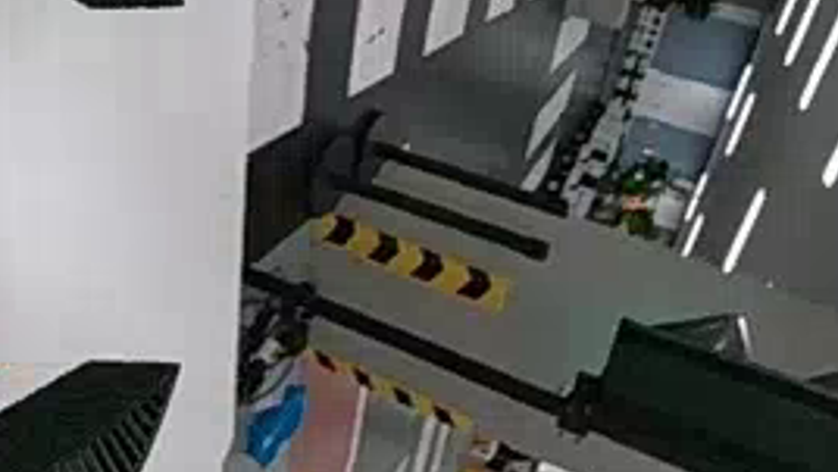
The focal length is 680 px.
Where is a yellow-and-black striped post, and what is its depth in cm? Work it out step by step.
Location: (373, 245)
Opposite edges: (317, 225), (504, 296)
Size in the image = √((504 - 317)² + (296 - 225)²) = 200 px
True size ≈ 77.5 cm
Distance from the camera = focal length · true size / size in the image = 680 · 77.5 / 200 = 263.5 cm
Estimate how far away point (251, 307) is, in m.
2.380
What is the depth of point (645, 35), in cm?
1420.3
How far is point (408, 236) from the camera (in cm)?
270.1
